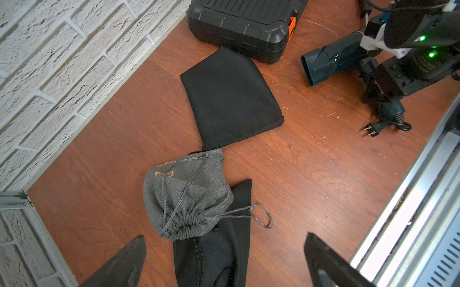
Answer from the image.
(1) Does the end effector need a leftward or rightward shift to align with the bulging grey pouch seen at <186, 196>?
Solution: Left.
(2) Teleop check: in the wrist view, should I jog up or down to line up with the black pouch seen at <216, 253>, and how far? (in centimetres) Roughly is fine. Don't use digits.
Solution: Down: nineteen centimetres.
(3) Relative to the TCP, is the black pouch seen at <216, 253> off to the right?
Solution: No.
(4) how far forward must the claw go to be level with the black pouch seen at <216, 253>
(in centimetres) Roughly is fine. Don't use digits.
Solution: Eleven centimetres.
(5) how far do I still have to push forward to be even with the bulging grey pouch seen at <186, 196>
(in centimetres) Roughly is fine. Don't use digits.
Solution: Twelve centimetres.
